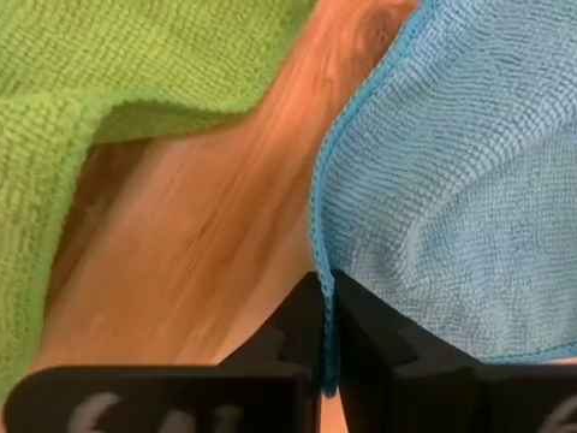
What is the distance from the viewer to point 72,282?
0.112 m

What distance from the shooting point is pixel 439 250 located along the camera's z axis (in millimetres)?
127

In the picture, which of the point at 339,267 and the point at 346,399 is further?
the point at 339,267

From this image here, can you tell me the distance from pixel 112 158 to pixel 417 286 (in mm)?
101

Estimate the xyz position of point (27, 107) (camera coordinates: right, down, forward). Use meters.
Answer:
(-0.052, -0.022, 0.077)

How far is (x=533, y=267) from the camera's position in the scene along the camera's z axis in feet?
0.451

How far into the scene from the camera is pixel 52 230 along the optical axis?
86mm

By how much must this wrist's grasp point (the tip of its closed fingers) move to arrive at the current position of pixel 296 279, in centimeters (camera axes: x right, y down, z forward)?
(-0.7, 0.0, 1.6)

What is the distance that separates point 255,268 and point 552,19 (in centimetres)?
12.4

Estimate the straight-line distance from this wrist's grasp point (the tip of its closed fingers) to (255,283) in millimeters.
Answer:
24

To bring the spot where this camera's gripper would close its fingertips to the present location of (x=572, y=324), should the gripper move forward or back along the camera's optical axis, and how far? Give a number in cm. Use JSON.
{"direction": "forward", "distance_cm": 3.2}

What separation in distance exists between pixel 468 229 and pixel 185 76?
10.1 cm

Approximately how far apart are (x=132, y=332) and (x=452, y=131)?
116 millimetres

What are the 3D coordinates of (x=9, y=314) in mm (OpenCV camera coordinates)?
(-71, 25, 97)

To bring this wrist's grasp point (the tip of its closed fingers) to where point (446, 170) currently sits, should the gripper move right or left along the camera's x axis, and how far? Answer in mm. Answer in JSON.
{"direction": "right", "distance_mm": 39}

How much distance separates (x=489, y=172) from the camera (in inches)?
4.95

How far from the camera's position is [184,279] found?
119 mm

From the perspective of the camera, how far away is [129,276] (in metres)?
0.115

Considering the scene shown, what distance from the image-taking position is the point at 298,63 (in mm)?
119

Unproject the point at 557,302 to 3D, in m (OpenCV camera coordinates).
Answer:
(0.098, 0.031, 0.140)

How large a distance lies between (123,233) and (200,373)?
0.089 metres

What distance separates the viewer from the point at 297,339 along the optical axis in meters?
0.066

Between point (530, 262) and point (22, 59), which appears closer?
point (22, 59)

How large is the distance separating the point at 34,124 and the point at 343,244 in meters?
0.084
